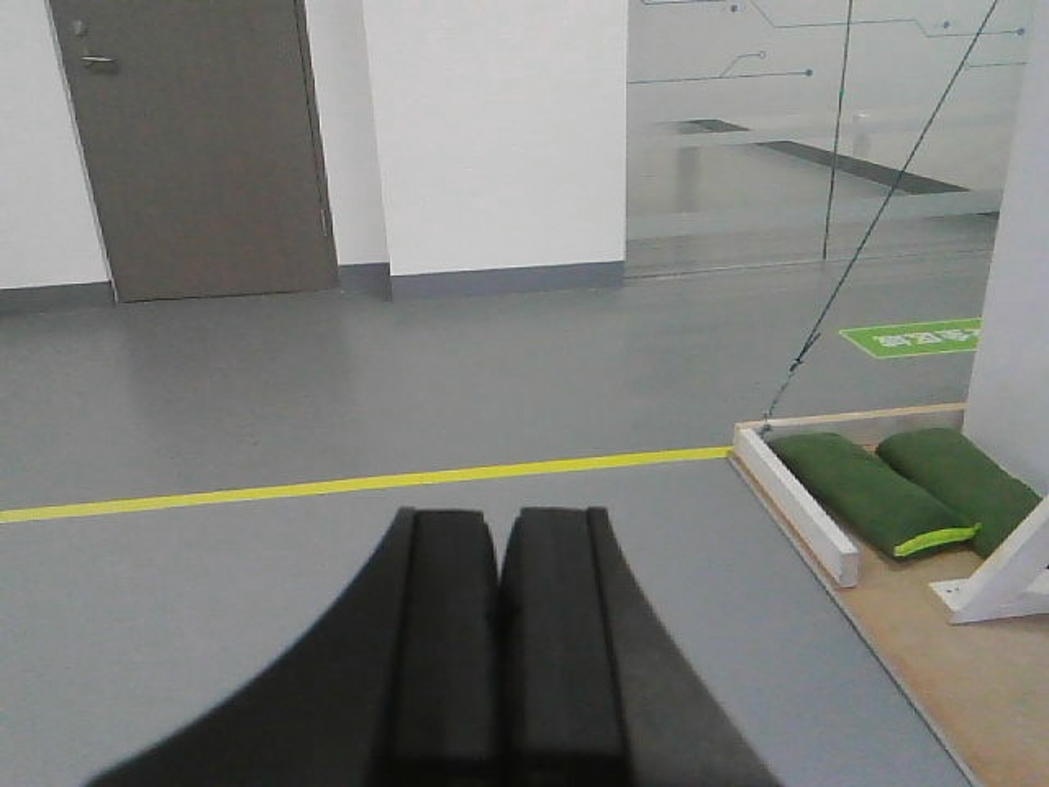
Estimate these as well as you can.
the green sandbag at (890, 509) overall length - 0.40 m.
